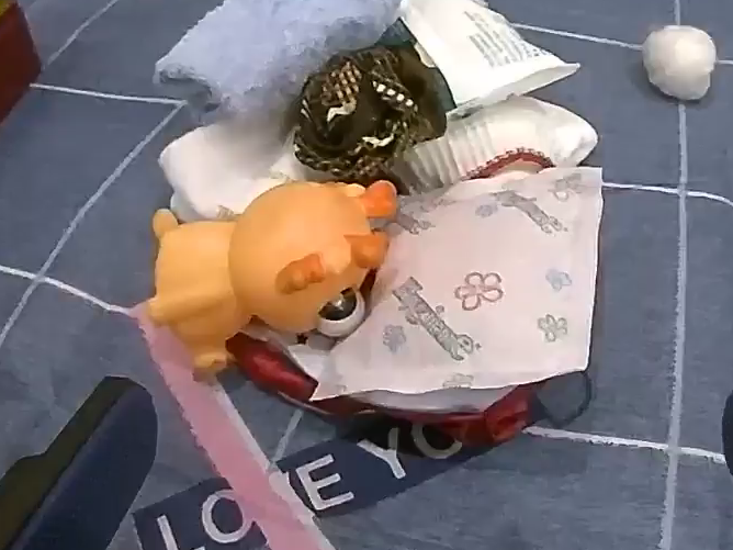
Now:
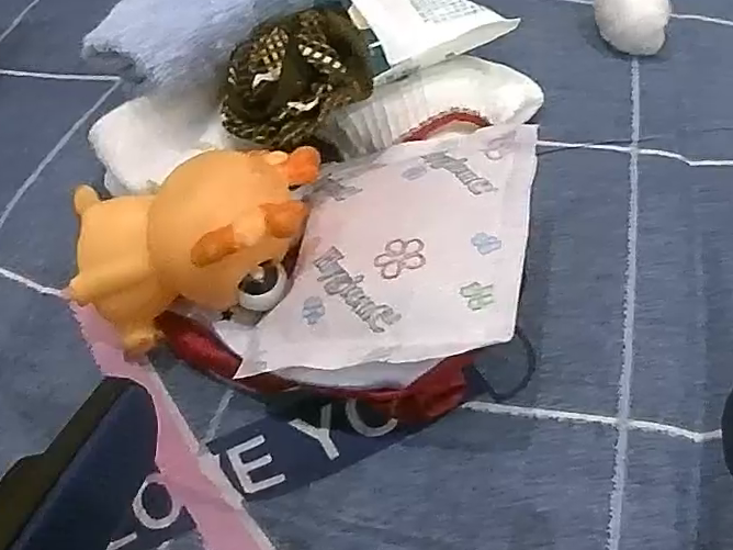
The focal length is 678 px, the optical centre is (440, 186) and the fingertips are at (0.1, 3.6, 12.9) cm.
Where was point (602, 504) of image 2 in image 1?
[653, 526]
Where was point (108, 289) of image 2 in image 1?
[186, 311]
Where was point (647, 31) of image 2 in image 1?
[694, 76]
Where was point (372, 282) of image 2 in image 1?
[453, 313]
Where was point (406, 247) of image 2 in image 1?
[484, 281]
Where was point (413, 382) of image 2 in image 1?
[488, 408]
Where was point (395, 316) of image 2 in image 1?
[474, 345]
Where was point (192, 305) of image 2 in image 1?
[267, 329]
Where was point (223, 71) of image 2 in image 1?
[295, 103]
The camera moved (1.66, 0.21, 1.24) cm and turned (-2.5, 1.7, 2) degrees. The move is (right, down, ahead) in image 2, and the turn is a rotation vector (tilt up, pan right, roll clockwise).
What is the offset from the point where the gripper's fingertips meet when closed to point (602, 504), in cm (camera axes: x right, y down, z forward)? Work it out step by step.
In image 1: (653, 526)
Lens distortion: too large to triangulate
Depth by eye ≈ 17.7 cm
Right of the camera ≈ 4.7 cm
Down from the camera ≈ 9.2 cm
From the fingertips = (right, down, depth) − fingertips = (4.7, 9.2, 17.7) − (0.1, 3.6, 12.9) = (4.6, 5.6, 4.8) cm
If I closed now, would that point be between the fingertips? no
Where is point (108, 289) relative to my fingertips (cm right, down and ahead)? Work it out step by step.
In image 1: (186, 311)
Lens distortion: too large to triangulate
Depth by eye ≈ 18.9 cm
Right of the camera ≈ -10.2 cm
Down from the camera ≈ 3.1 cm
From the fingertips = (right, down, depth) − fingertips = (-10.2, 3.1, 18.9) − (0.1, 3.6, 12.9) = (-10.3, -0.5, 6.0) cm
If I closed now, would that point be between the fingertips? no
